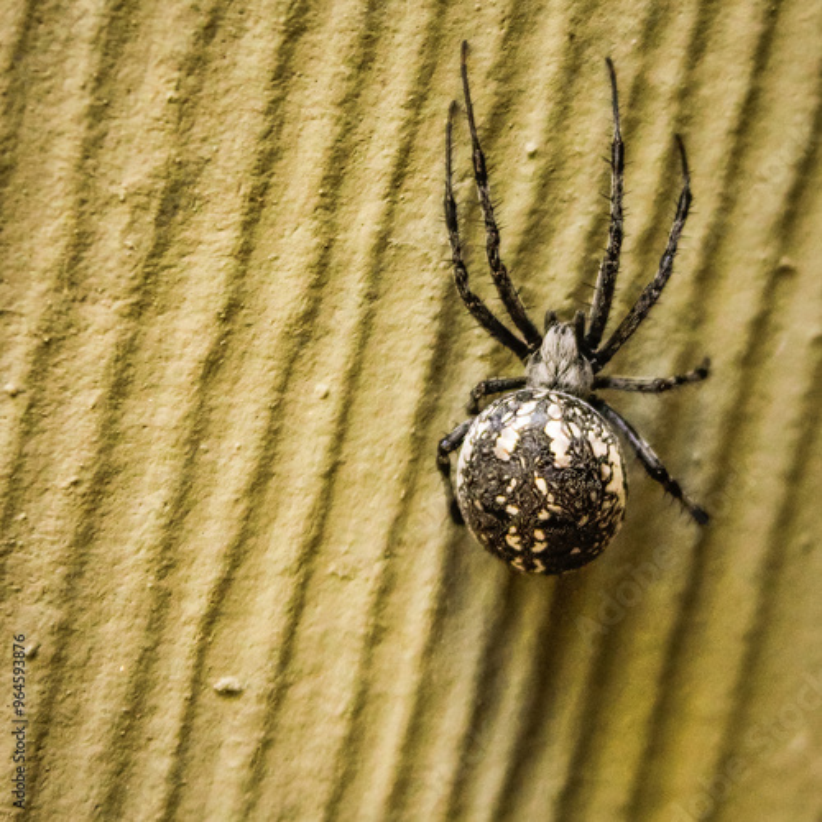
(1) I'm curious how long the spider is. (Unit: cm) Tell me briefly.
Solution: At its longest, the spider measures roughly 4.1 cm.
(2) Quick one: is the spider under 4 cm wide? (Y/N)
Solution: Y.
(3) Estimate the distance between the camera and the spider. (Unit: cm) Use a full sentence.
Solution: From the look of it, the spider is 6.9 cm from the camera.
